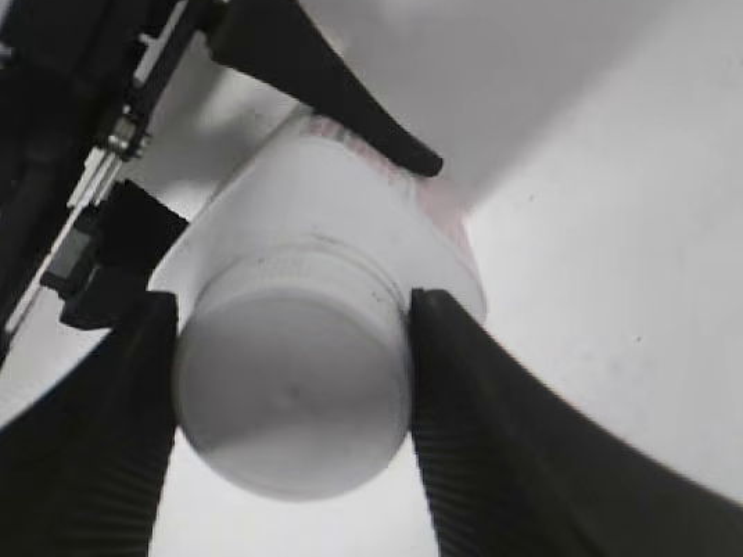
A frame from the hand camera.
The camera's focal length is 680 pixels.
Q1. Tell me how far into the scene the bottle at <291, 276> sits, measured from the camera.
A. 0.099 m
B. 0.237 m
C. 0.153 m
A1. A

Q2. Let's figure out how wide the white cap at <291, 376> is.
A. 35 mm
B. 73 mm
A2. A

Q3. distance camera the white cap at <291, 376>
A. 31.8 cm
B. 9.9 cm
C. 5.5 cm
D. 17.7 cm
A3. B

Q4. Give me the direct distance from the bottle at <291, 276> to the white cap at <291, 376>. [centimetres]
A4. 1.5 cm

